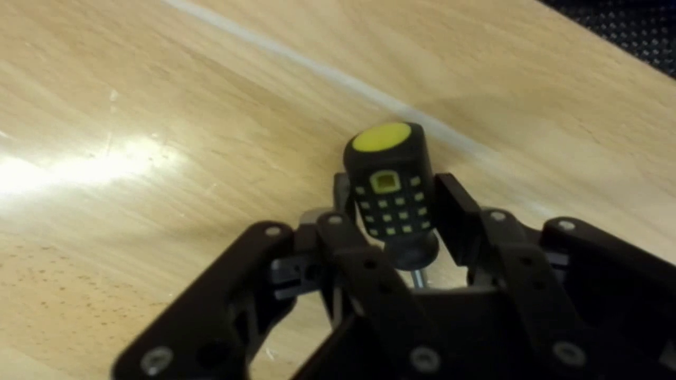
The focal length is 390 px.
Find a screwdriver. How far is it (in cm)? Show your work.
Location: (386, 156)
Endpoints: (379, 125), (409, 270)
Size in the image = √((409 - 379)² + (270 - 125)²) = 148 px
Physical size ≈ 6.1 cm
Depth = focal length · physical size / size in the image = 390 · 6.1 / 148 = 16.1 cm
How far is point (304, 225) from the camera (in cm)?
13.6
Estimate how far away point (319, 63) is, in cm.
15.4
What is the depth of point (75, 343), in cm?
22.2
